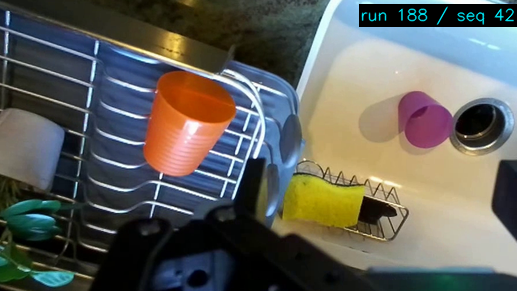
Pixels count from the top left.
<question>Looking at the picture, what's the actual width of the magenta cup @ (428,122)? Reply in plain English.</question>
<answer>Roughly 3.9 in.</answer>
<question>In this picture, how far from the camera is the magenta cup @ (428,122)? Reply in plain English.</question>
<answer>It's about 27.1 in away.</answer>
